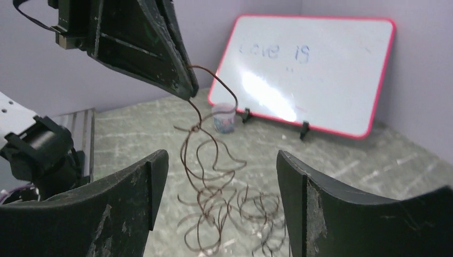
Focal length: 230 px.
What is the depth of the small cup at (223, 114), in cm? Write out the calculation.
Actual span ≈ 7.5 cm
Opposite edges: (223, 103), (223, 133)
Span in the image = 133 - 103 = 30 px
Distance = focal length · actual span / span in the image = 230 · 7.5 / 30 = 57.5 cm
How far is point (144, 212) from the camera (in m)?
0.108
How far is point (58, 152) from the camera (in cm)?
38.4
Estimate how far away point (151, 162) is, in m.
0.118
